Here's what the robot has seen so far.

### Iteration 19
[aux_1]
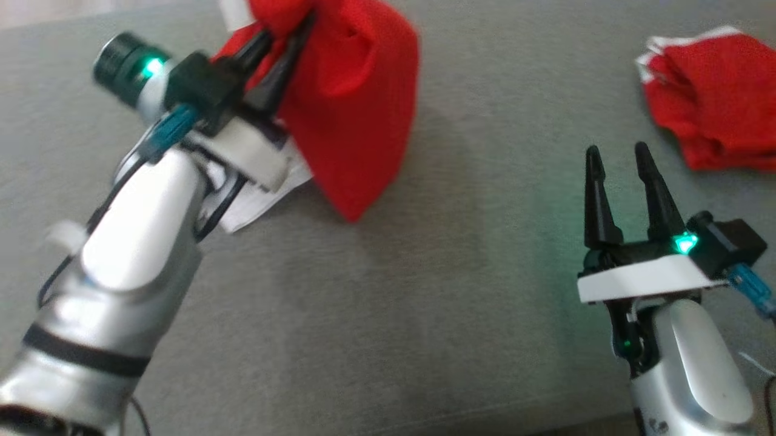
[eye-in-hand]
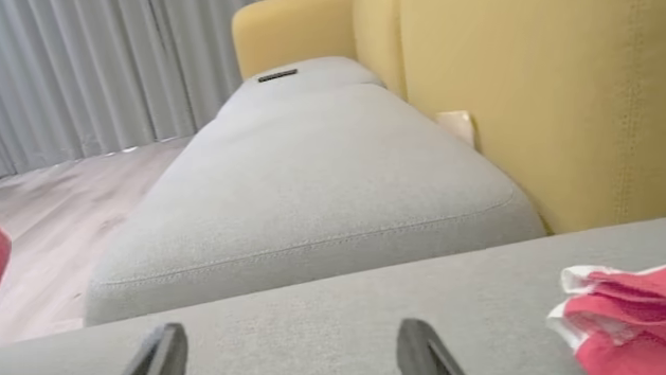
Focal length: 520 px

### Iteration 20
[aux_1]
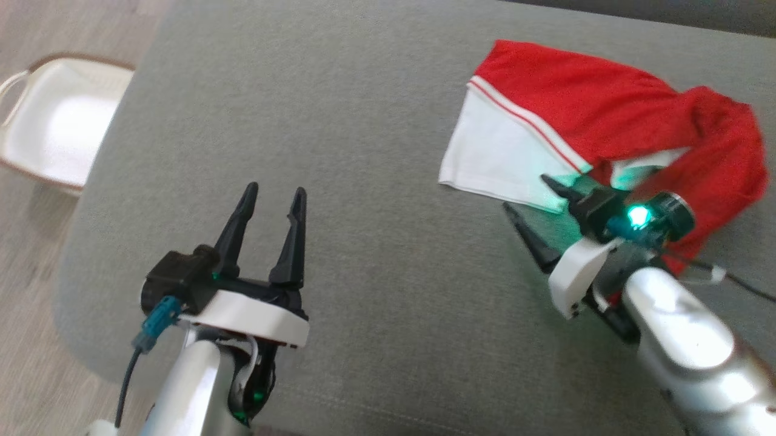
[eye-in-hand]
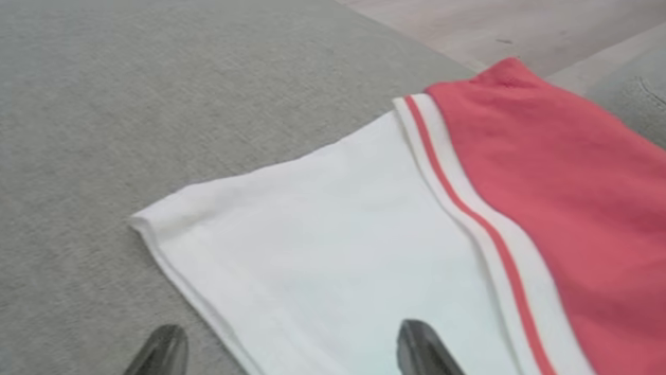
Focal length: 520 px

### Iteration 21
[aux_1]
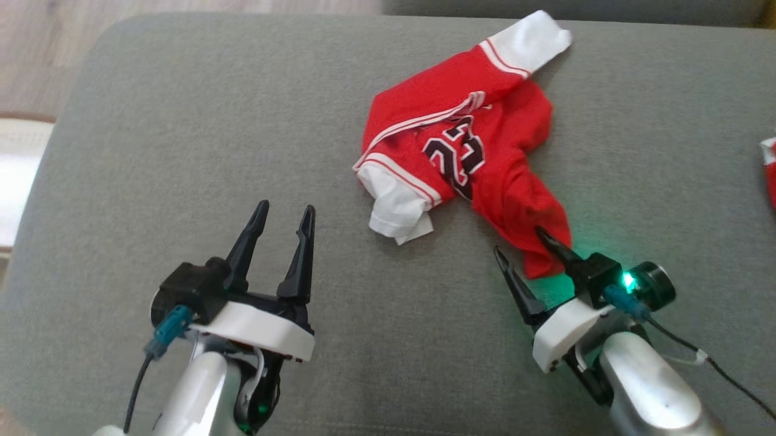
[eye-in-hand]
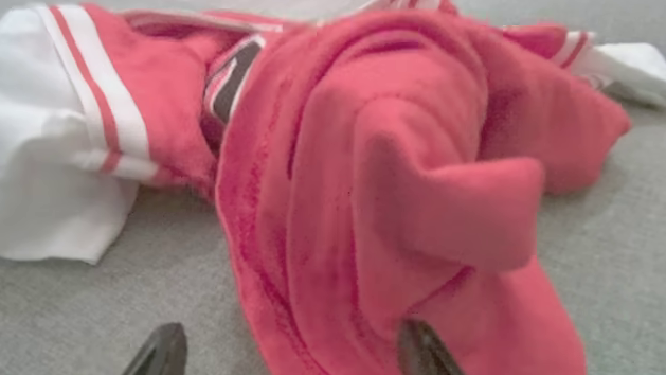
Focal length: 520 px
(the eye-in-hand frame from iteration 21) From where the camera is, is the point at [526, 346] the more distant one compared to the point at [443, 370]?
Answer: yes
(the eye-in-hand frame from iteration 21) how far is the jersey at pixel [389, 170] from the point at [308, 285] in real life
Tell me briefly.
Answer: I get 3.1 cm.
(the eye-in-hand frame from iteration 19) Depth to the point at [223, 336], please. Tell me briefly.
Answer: That's 32.7 cm.
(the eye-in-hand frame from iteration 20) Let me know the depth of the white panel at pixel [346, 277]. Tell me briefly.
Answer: Close to 15.9 cm.
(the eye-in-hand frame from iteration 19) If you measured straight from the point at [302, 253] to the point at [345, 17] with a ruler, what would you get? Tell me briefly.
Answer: About 234.0 cm apart.
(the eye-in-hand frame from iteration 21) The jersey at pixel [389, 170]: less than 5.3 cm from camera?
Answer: no
